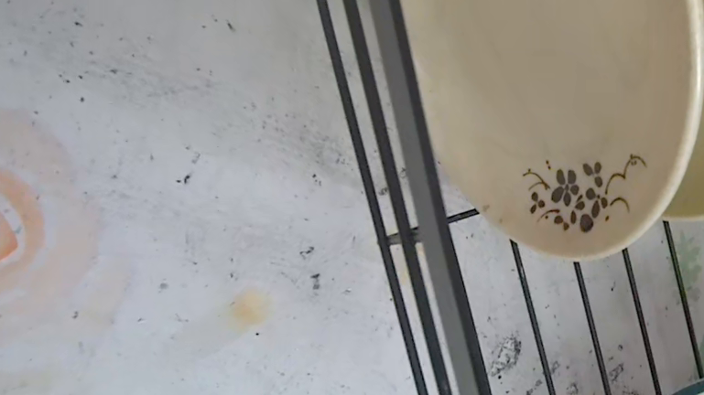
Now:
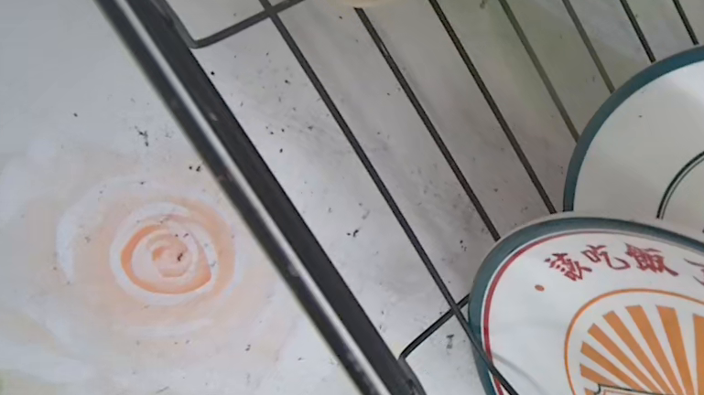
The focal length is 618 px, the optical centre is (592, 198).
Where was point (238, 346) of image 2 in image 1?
[62, 314]
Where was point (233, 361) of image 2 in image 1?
[60, 331]
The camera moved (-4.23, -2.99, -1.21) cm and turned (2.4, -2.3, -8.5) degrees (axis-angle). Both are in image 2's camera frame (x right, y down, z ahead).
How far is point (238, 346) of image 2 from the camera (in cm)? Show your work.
In image 1: (62, 314)
Lens distortion: small, but non-square pixels can throw off triangulation
Estimated depth ≈ 21.7 cm
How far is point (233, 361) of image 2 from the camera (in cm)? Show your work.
In image 1: (60, 331)
Lens distortion: small, but non-square pixels can throw off triangulation
Estimated depth ≈ 21.7 cm
